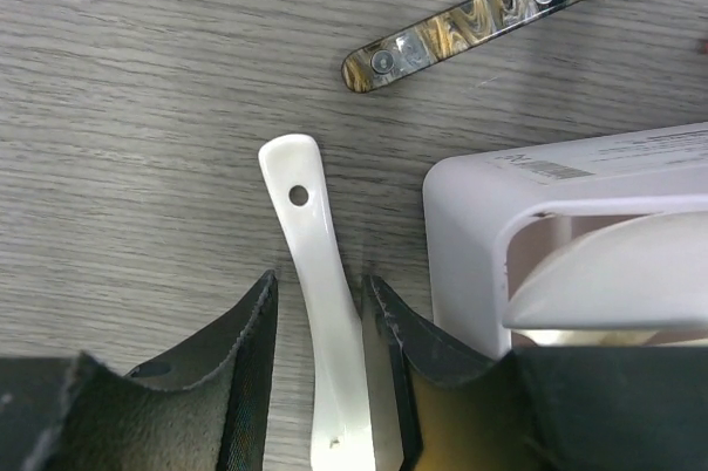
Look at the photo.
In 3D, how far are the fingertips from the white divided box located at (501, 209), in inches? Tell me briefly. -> The fingertips are 3.1 inches from the white divided box.
